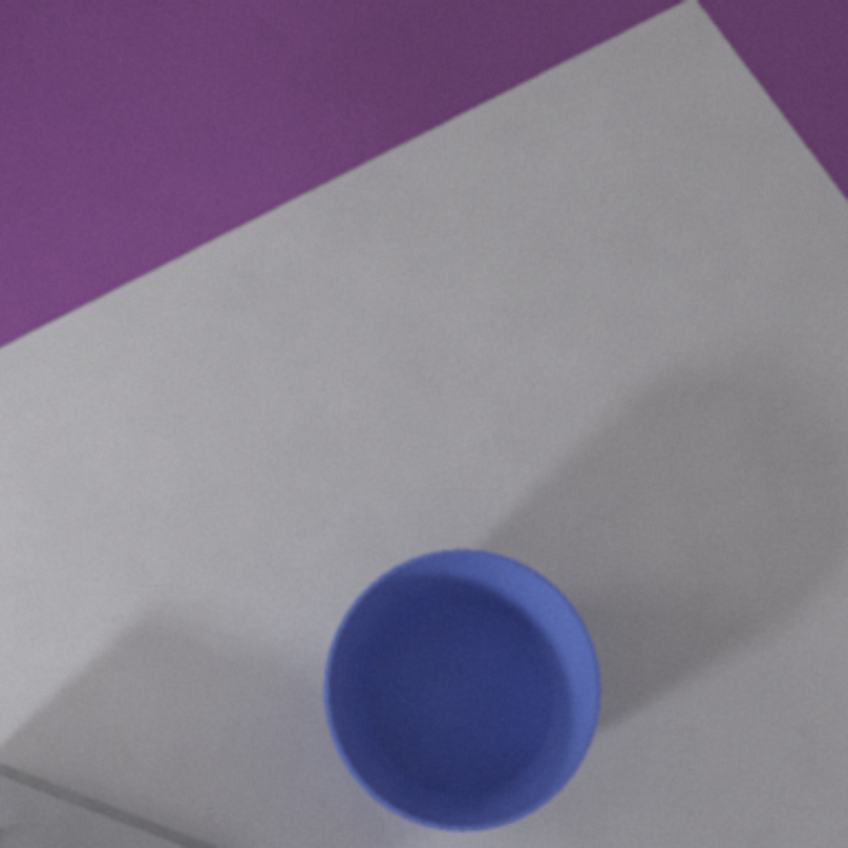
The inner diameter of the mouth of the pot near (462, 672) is 0.173 metres.
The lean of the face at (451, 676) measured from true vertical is 90°.
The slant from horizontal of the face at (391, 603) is 77°.
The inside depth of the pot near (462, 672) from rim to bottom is 0.090 metres.
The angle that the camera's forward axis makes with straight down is 18°.
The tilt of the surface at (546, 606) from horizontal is 78°.
